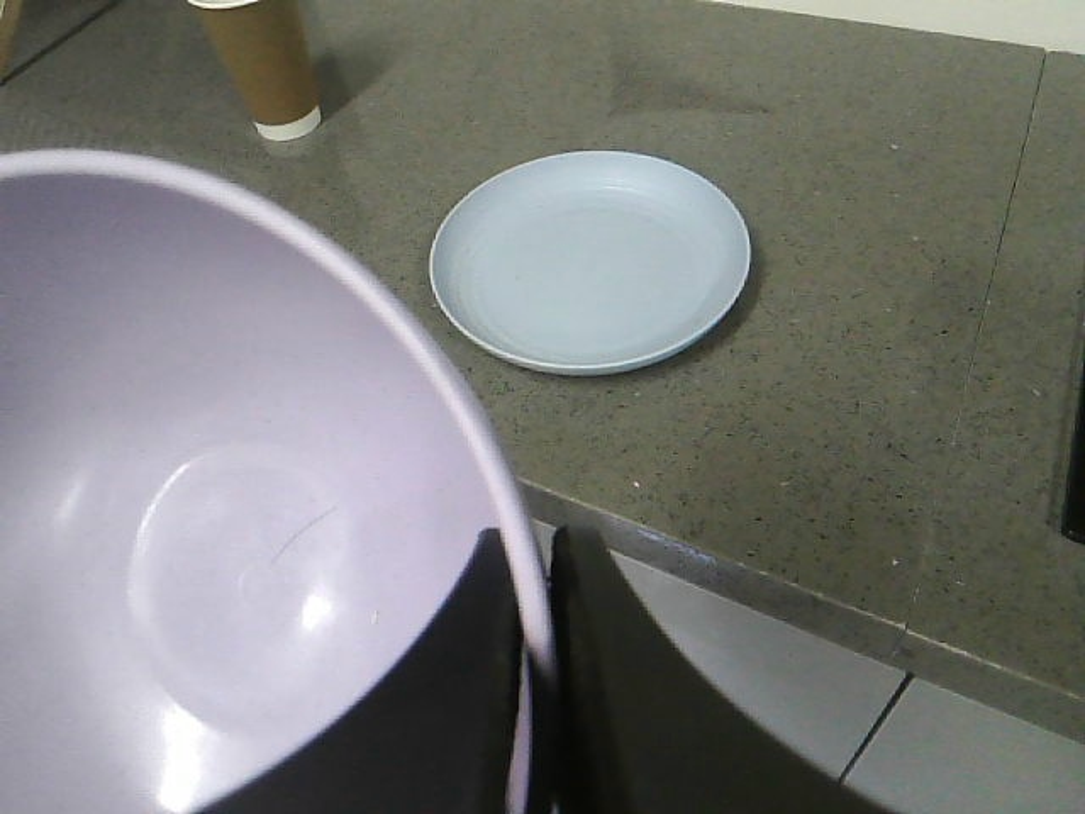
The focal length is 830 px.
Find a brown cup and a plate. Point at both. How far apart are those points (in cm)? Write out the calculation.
Brown cup: at (258, 38), depth ≈ 67.0 cm
Plate: at (585, 263), depth ≈ 60.3 cm
Gap across the image ≈ 31.8 cm
Depth gap = 67.0 − 60.3 = 6.7 cm
Total distance = √(gap across the image² + depth gap²) = √(31.8² + 6.7²) = 32.5 cm
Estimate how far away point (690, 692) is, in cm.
7.6
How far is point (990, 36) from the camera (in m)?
0.755
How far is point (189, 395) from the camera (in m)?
0.157
